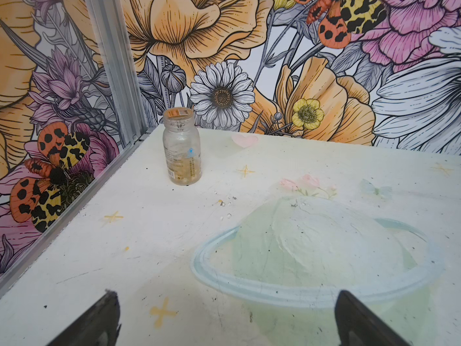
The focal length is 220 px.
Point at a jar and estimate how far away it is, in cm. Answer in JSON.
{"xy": [180, 136], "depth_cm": 28.1}
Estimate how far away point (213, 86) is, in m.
0.410
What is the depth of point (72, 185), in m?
0.308
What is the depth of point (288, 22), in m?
0.338
